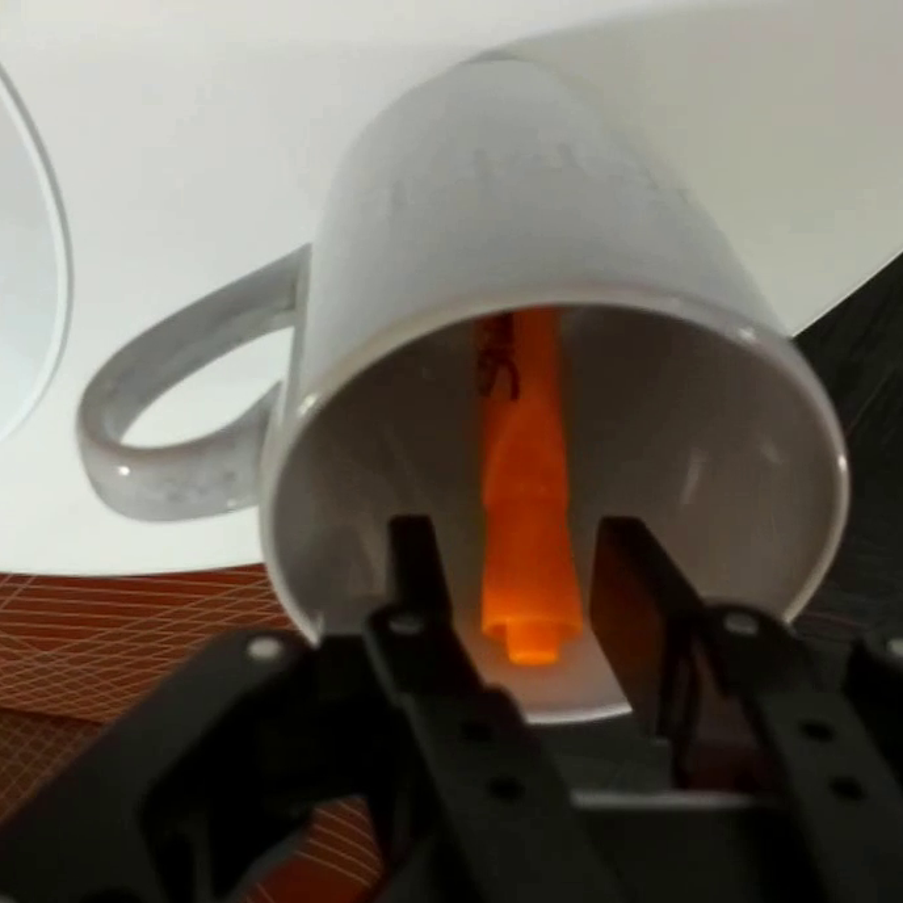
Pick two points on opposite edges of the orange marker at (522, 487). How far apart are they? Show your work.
Real size ≈ 1.6 cm
Endpoints: (482, 488), (567, 486)
Apparent size = √((567 - 482)² + (488 - 486)²) = 85 px
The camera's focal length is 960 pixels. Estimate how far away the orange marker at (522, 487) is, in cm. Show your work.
Distance = focal length × real size / apparent size = 960 × 1.6 / 85 = 18.1 cm
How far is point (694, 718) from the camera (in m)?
0.124
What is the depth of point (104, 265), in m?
0.253
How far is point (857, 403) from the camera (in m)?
1.133
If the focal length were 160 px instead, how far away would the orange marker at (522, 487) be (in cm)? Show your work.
Distance = focal length × real size / apparent size = 160 × 1.6 / 85 = 3.0 cm
